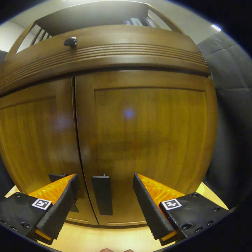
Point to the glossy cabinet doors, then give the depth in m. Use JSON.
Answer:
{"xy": [141, 140], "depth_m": 0.183}

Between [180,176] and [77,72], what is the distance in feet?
1.029

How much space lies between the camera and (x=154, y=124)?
18.0 cm

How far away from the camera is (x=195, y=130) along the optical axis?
0.189 meters

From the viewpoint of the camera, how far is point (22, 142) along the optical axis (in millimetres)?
167

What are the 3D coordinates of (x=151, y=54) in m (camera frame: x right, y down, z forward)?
(0.052, -0.141, 0.158)

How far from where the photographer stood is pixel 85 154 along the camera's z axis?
0.591 ft

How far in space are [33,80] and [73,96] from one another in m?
0.106

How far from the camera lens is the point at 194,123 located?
0.611 ft

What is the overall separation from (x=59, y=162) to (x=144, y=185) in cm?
17.1

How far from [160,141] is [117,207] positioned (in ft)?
0.723

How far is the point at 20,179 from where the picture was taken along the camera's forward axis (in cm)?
18.3

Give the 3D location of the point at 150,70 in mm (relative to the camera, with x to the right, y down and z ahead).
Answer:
(45, -106, 166)

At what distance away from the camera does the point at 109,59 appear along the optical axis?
15.3 centimetres

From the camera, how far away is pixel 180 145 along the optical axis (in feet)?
0.630
